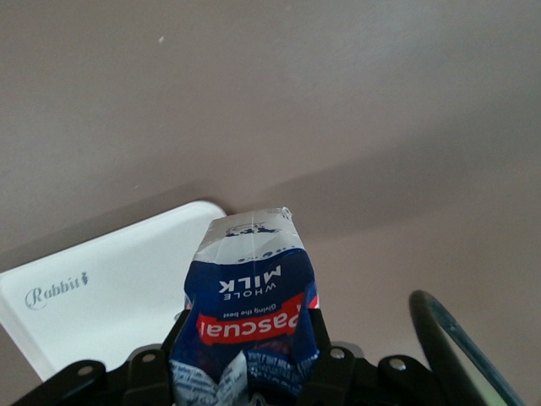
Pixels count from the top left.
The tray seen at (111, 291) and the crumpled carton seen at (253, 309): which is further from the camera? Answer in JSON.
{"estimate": "tray"}
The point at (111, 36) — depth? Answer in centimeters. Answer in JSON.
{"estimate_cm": 32.8}
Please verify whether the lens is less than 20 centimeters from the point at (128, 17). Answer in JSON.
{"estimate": false}
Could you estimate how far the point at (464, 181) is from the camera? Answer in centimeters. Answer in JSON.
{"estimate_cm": 39.6}
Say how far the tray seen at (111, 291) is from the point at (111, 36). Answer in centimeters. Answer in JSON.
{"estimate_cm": 28.4}
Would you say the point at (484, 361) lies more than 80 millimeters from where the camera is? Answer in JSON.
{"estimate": true}
